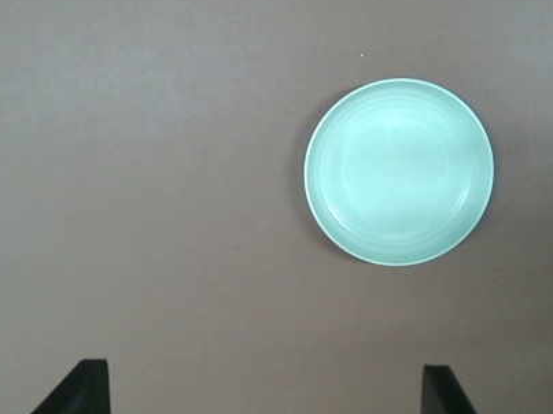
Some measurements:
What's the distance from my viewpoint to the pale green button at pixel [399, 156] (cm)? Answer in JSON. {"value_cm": 53.8}
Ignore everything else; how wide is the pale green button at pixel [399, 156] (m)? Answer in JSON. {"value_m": 0.185}
